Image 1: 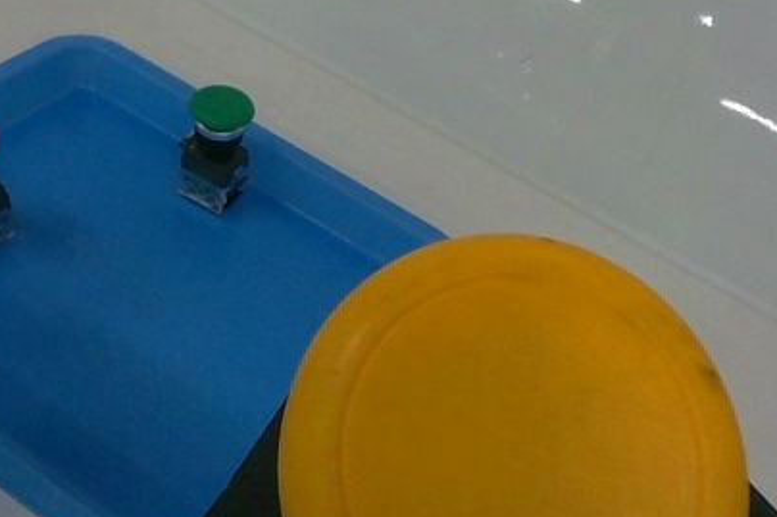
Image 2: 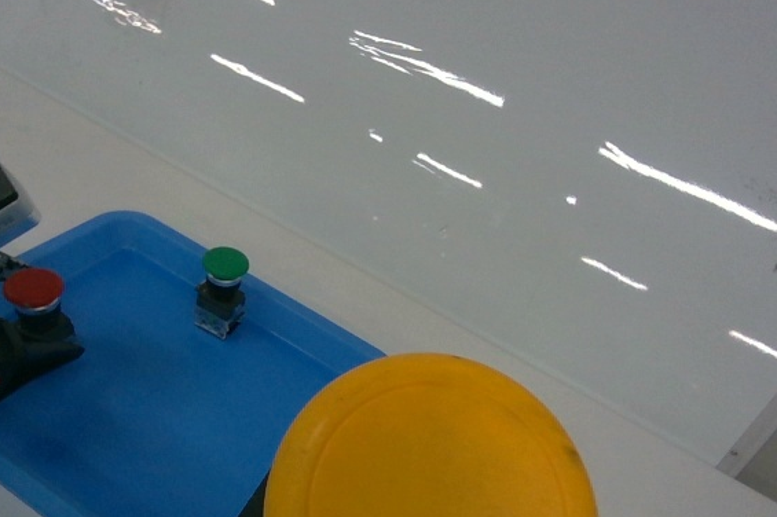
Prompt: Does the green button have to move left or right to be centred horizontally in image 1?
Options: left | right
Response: right

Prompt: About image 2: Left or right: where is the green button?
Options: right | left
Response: left

